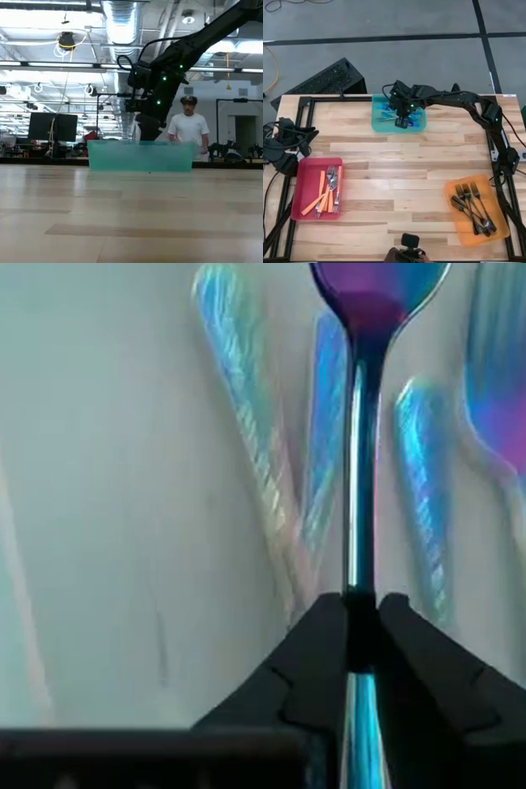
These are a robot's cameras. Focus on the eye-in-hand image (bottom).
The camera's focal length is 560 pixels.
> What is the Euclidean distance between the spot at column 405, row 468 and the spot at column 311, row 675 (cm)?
11 centimetres
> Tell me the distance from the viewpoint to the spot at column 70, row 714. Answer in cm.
15 centimetres
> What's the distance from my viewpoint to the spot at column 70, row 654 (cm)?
15 centimetres
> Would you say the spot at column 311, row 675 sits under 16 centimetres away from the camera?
yes
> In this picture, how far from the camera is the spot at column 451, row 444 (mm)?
166 millimetres
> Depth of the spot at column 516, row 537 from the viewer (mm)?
166 millimetres
